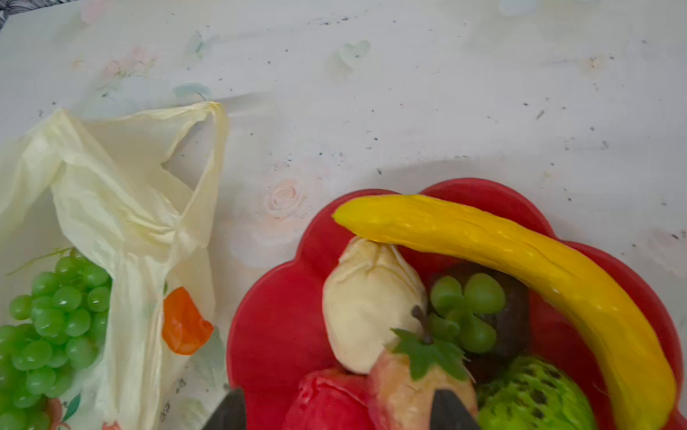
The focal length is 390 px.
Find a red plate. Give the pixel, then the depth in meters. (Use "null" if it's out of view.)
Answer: 274,314, 0.27 meters
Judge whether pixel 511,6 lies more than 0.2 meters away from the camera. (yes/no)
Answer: Yes.
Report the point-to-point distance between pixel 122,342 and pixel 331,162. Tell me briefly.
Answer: My estimate is 0.20 meters.
